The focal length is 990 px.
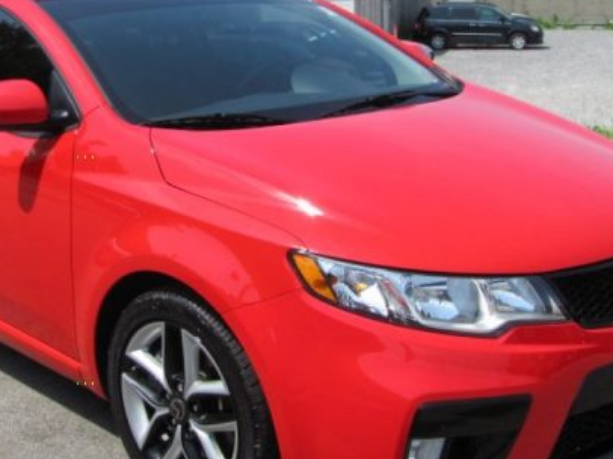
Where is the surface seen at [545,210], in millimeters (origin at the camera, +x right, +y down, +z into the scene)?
(683, -54, 2865)

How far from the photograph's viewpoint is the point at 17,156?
3.53 m

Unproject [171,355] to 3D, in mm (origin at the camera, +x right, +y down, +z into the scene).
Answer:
(-420, 392, 3065)

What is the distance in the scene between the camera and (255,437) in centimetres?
280

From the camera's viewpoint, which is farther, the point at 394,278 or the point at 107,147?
the point at 107,147

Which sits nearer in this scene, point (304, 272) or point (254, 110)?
point (304, 272)

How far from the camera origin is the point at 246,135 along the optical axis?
3178 mm

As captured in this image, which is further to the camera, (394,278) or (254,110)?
(254,110)

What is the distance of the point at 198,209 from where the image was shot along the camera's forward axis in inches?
114

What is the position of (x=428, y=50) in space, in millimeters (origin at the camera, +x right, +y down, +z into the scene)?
(606, -894, 4965)

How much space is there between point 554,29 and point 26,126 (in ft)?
146

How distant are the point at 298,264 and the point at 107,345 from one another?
3.31ft

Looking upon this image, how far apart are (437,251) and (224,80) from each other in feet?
4.29

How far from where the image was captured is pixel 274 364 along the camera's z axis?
269 centimetres

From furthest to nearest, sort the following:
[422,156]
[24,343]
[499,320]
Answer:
[24,343] > [422,156] > [499,320]

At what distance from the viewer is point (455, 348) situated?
2547mm

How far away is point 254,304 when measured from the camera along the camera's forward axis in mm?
2712

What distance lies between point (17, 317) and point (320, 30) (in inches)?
68.1

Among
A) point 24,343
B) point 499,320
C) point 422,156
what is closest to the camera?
point 499,320

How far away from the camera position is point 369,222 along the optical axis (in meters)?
2.72

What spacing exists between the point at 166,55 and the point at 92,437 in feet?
4.75

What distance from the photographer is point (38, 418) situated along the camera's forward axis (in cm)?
381

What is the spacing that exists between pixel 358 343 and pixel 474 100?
1.67m
